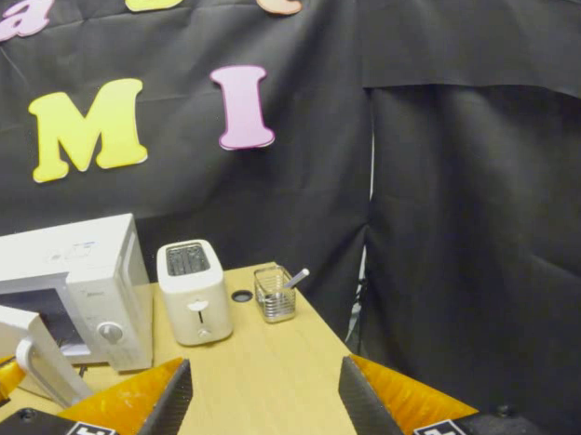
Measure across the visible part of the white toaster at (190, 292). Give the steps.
Physical span ≈ 11.1 cm
Edge pixels: (164, 298), (224, 286)
Span in the image = √((224 - 164)² + (298 - 286)²) = 61 px
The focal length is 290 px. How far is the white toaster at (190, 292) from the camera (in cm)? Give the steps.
Depth = focal length × physical span / span in the image = 290 × 11.1 / 61 = 52.8 cm
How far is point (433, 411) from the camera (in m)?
0.078
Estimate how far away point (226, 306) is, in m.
0.551
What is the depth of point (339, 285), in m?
1.110
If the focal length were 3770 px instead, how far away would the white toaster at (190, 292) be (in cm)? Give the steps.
Depth = focal length × physical span / span in the image = 3770 × 11.1 / 61 = 686.0 cm
